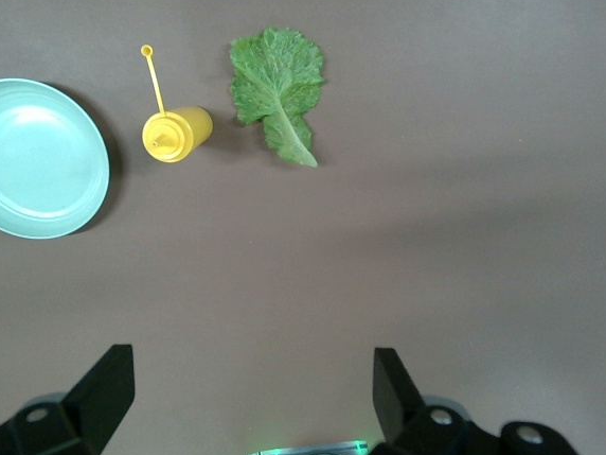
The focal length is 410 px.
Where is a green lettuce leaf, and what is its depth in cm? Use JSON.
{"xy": [278, 79], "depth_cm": 48.5}
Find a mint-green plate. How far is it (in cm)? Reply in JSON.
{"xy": [25, 155], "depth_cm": 51.7}
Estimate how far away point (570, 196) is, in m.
0.554
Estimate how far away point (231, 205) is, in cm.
54.7
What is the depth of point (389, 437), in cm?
12.7
